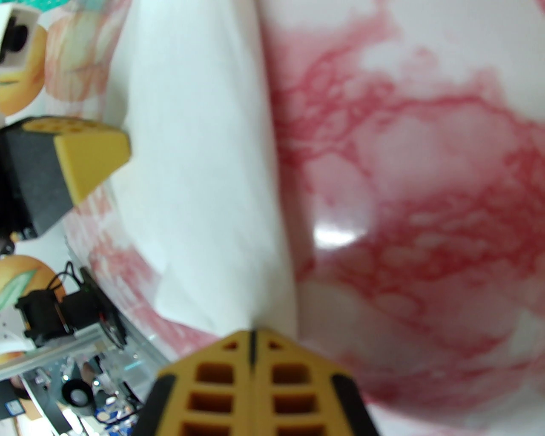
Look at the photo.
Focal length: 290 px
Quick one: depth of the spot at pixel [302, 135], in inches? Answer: 3 inches
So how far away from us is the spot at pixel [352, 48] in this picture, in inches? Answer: 2 inches
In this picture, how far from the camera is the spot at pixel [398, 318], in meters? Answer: 0.06 meters
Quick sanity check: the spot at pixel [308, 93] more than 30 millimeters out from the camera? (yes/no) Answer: Yes
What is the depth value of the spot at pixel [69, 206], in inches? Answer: 4 inches
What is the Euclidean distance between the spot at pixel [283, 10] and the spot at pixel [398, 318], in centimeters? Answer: 9 centimeters
